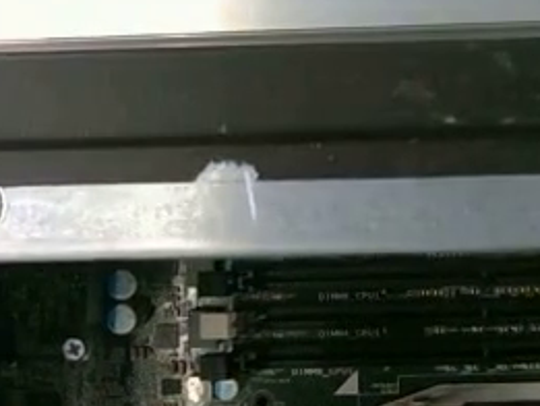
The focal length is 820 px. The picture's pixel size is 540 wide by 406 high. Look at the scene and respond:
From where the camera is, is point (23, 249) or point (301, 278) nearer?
point (23, 249)

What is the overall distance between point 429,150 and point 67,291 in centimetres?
17.7

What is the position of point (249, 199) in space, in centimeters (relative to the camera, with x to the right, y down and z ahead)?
(-0.2, 0.0, 7.3)

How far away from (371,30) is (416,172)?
0.183 metres

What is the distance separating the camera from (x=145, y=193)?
0.074 meters

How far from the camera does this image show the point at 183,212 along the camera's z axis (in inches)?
2.92

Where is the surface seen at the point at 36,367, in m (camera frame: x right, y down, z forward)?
(-0.062, 0.044, 0.233)

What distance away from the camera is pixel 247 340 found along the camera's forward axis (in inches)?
8.62

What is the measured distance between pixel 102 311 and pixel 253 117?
16.8cm

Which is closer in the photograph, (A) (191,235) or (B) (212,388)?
(A) (191,235)

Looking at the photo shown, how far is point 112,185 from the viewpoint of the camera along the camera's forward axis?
0.246ft

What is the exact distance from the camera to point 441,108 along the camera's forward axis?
6.9cm

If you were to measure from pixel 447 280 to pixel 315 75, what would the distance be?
6.06 inches

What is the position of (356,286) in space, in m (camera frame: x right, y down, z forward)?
(0.023, 0.022, 0.219)

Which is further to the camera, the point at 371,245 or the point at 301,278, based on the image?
the point at 301,278

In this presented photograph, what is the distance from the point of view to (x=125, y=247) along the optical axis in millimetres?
75

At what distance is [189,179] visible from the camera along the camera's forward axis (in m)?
0.074

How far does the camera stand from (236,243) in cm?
7.4

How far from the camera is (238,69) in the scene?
0.072 metres
